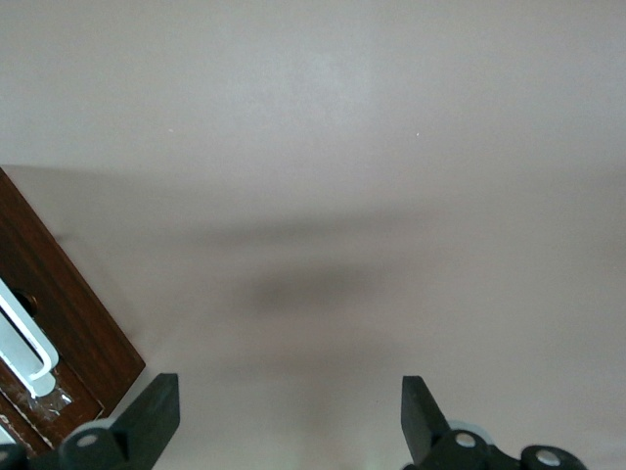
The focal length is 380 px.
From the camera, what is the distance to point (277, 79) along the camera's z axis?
1.624 ft

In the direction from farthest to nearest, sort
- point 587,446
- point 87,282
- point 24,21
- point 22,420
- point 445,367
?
1. point 587,446
2. point 445,367
3. point 87,282
4. point 24,21
5. point 22,420

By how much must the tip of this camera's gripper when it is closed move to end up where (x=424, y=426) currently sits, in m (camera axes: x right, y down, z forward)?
(0.046, 0.005, -0.047)

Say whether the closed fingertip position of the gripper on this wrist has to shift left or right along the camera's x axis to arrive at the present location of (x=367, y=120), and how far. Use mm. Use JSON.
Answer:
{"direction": "right", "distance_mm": 82}

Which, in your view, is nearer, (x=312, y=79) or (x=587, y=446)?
(x=312, y=79)

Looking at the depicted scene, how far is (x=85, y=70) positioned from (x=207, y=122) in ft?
0.542

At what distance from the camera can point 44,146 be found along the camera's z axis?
0.510 metres

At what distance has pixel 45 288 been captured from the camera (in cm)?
49.2

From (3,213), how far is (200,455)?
49.1cm

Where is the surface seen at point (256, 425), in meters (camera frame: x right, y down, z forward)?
(-0.101, 0.318, 0.648)

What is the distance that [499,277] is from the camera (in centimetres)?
58.2

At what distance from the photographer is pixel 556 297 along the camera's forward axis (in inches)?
23.39

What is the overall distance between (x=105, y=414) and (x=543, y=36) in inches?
29.49

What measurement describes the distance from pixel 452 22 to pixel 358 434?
0.648 meters

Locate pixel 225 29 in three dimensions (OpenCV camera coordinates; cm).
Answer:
(-11.4, -26.6, 47.7)

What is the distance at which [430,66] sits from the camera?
19.47 inches

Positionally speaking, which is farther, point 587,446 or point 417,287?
point 587,446

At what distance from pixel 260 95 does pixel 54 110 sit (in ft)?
0.896

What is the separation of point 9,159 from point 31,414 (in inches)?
13.21

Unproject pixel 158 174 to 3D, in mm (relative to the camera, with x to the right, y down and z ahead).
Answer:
(-218, -91, 525)

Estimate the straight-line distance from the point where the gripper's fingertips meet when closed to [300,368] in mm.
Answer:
480

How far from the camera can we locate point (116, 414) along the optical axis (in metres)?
0.553

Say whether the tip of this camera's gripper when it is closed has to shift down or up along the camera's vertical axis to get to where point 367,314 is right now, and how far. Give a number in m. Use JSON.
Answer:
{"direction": "down", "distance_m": 0.064}

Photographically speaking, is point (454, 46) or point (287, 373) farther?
point (287, 373)

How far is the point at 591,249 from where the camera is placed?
0.573 meters

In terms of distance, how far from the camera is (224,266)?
0.566 m

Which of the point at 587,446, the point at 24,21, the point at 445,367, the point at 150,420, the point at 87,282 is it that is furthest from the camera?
the point at 587,446
